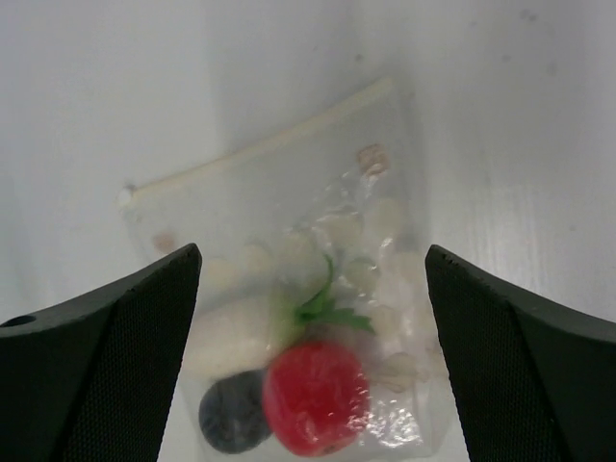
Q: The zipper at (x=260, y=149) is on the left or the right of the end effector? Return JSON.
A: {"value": "left"}
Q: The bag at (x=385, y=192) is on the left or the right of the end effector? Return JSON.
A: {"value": "right"}
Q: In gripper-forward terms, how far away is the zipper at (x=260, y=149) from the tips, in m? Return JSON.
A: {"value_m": 0.163}
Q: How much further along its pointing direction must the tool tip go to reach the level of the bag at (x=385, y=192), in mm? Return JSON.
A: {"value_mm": 120}
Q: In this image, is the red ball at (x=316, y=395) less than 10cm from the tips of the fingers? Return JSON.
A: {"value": false}
